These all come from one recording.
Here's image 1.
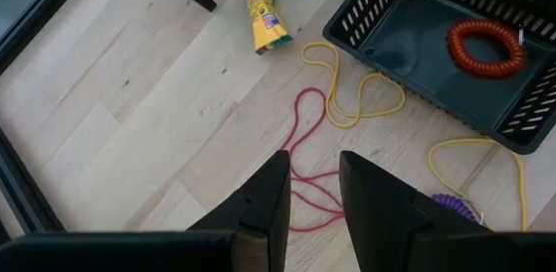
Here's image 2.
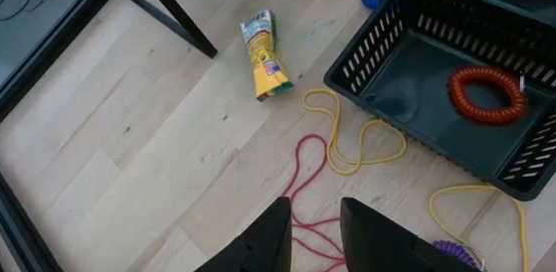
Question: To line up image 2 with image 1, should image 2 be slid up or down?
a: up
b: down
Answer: a

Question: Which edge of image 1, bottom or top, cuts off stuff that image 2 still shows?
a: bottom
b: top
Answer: b

